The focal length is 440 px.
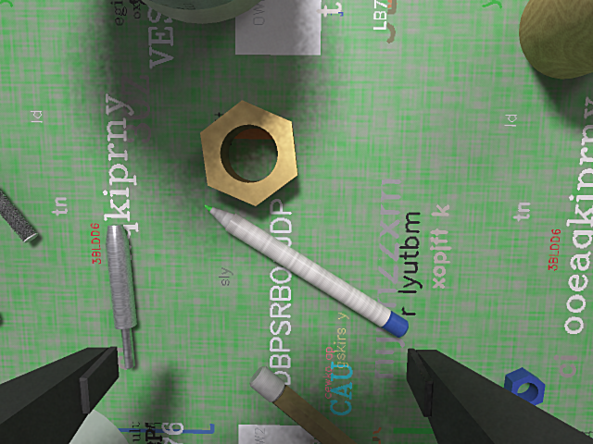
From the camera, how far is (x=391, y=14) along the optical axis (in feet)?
0.53

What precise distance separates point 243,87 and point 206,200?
4.6cm

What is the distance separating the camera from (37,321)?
18.1 cm

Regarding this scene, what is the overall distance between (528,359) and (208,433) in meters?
0.14

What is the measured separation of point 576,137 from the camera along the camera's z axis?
6.58 inches

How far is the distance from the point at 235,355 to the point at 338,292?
52 millimetres

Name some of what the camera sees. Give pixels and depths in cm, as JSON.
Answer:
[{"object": "bolt", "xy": [16, 219], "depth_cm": 16.9}, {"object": "pen", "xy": [310, 272], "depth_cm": 16.8}, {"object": "plug", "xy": [121, 288], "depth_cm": 17.0}, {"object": "nut", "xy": [222, 141], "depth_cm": 15.3}]

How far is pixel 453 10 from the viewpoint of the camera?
6.38 inches

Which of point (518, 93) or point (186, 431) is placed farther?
point (186, 431)

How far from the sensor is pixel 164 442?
187mm

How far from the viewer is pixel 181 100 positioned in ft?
0.55

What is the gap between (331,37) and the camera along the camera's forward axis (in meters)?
0.16

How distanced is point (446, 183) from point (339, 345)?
7.8 cm

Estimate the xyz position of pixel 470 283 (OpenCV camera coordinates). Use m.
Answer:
(0.069, 0.025, 0.176)

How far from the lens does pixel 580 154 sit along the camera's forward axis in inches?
6.61

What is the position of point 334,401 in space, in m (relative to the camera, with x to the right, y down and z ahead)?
(0.016, 0.075, 0.183)
